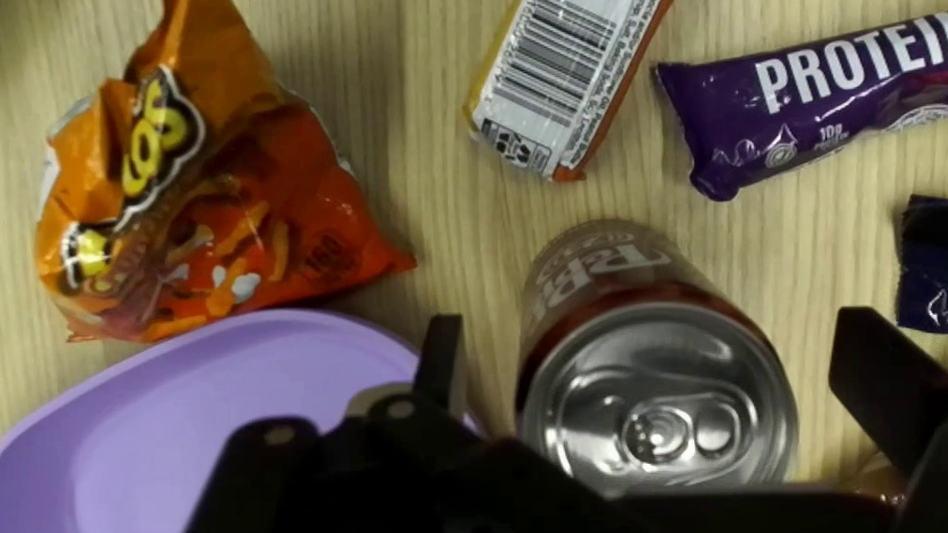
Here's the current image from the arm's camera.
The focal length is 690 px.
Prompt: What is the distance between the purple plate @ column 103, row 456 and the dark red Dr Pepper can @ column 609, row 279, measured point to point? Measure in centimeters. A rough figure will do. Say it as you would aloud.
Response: Twenty-one centimetres

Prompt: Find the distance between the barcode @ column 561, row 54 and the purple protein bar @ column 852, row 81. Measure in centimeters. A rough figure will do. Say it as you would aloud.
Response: Eight centimetres

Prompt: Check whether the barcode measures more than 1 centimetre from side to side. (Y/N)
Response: Y

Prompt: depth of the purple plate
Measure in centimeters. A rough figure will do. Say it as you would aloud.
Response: Twenty-five centimetres

